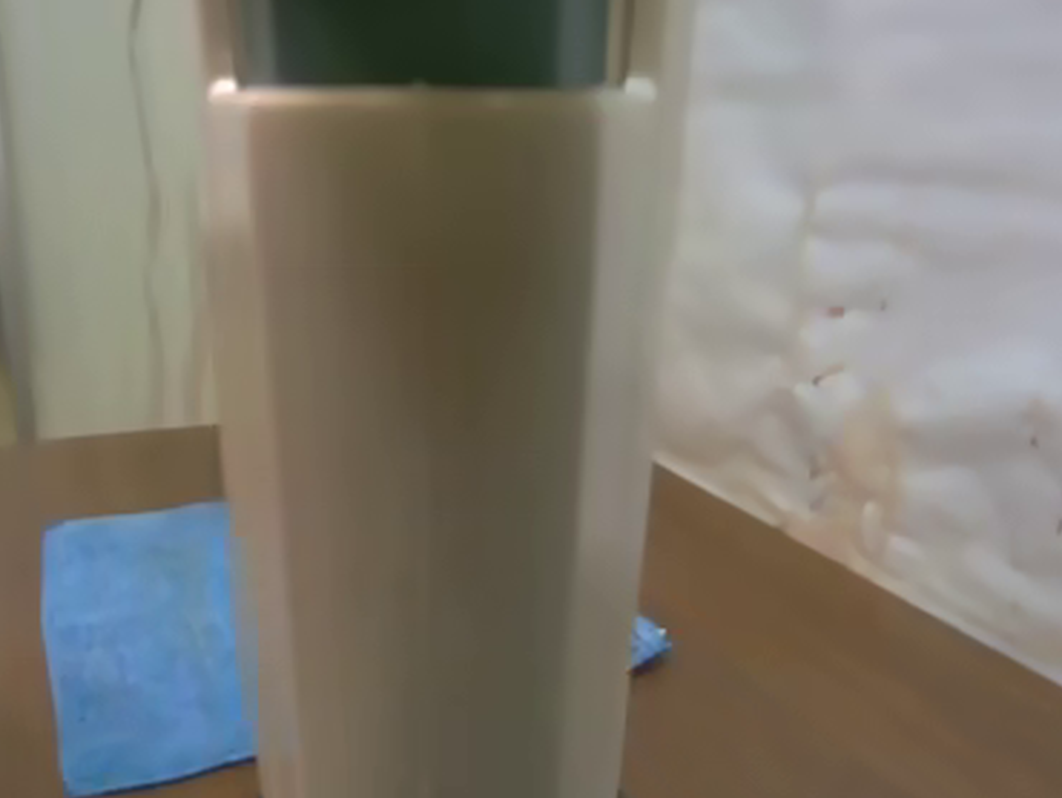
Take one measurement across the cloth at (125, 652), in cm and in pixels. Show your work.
Physical size ≈ 9.4 cm
Endpoints: (50, 662), (232, 640)
Size in the image = sqrt((232 - 50)^2 + (662 - 640)^2) = 183 px
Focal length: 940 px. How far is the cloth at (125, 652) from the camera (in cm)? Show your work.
Depth = focal length * physical size / size in the image = 940 * 9.4 / 183 = 48.3 cm
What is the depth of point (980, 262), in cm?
51.9
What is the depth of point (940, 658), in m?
0.515
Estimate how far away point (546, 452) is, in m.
0.055
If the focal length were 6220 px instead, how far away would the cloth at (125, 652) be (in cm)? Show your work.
Depth = focal length * physical size / size in the image = 6220 * 9.4 / 183 = 319.5 cm
